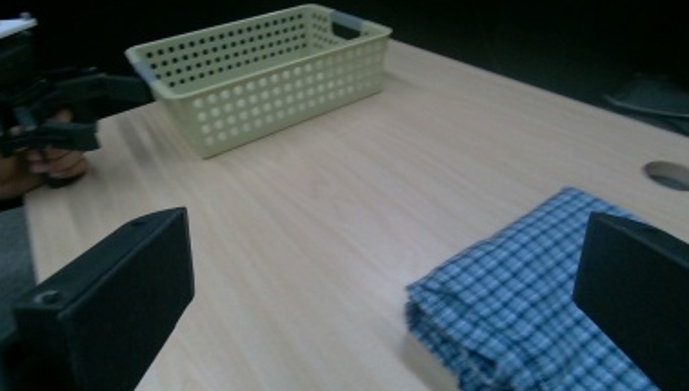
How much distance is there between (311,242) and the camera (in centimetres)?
34.2

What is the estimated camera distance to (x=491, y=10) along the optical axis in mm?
1556

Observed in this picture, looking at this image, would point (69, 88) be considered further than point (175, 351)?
Yes

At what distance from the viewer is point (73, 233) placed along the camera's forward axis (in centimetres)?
36.8

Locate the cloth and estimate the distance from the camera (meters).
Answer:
[540,308], 0.238 meters

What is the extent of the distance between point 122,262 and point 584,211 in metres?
0.316

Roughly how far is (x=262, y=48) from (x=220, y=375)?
51.1cm

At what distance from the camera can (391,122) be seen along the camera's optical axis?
494 mm

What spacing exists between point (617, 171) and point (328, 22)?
44.4 centimetres

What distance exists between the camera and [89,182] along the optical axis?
432 mm

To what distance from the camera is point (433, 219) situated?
35.5 centimetres

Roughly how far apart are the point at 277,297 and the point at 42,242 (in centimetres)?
23.9

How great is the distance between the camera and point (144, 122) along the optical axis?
1.761ft

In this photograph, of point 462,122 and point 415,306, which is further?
point 462,122

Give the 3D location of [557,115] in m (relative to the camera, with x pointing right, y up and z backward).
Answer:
(0.261, 0.098, -0.482)

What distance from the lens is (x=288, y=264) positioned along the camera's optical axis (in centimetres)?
32.4

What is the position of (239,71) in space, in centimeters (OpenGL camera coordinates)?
(-16.6, 19.5, -61.8)

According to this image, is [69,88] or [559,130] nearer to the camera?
[69,88]
